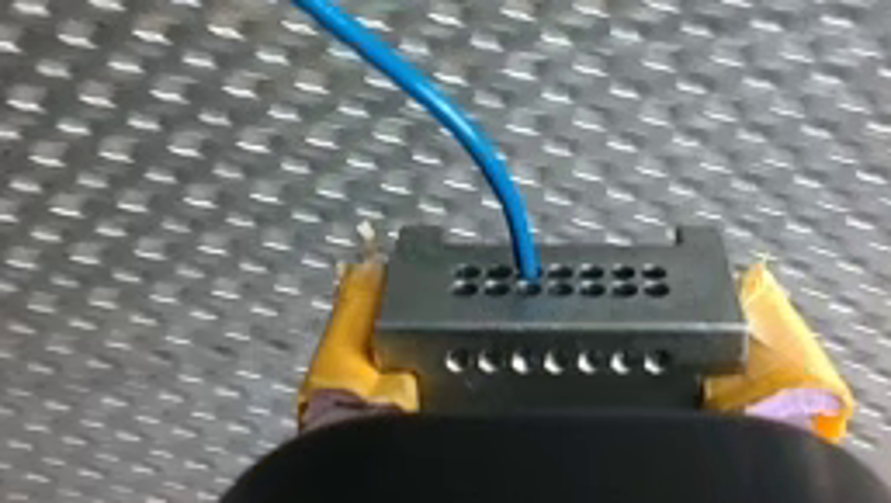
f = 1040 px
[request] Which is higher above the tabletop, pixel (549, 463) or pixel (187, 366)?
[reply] pixel (549, 463)
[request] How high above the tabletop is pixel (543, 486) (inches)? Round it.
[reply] 8
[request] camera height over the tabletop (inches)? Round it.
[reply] 10
